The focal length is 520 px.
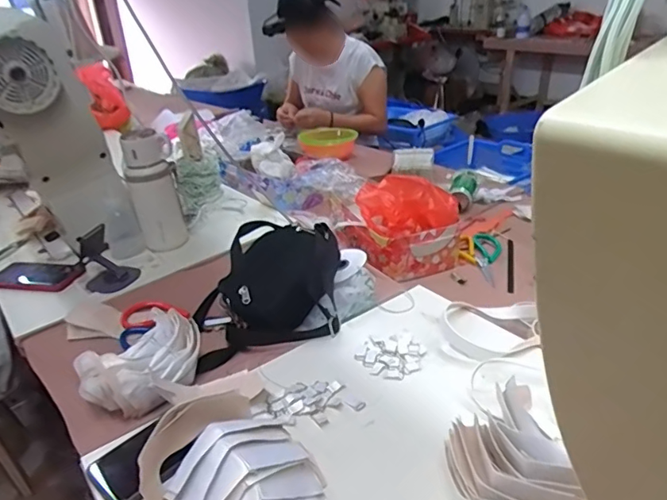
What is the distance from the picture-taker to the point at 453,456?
0.49m

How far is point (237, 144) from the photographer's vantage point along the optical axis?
1.73 meters

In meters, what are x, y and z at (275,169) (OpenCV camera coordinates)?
(-0.153, -0.212, 1.366)

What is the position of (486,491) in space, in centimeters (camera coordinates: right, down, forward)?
(13.5, 21.3, 45.8)

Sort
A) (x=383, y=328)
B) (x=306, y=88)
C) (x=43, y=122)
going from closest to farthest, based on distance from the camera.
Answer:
1. (x=383, y=328)
2. (x=43, y=122)
3. (x=306, y=88)

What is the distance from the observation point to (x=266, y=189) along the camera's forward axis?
1.31m

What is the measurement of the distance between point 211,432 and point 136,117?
1563 millimetres

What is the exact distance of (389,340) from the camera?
2.334ft

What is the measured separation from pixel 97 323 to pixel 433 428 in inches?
21.55

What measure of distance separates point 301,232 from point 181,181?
394mm

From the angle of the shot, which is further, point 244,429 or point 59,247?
point 59,247

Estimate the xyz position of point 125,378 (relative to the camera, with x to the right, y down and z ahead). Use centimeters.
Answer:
(-25.8, 15.9, 64.3)

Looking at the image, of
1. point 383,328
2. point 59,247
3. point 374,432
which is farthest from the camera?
point 59,247

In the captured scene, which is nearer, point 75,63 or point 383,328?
point 383,328

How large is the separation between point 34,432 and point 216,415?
131.0 cm

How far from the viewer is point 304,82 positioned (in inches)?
77.16

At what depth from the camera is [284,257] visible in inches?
31.95

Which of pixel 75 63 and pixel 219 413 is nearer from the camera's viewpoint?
pixel 219 413

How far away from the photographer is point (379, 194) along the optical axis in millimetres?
1025

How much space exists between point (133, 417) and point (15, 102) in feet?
1.61

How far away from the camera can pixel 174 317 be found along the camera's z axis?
723mm

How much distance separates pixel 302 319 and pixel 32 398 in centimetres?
130.3

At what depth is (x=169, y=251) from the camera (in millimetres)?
1002
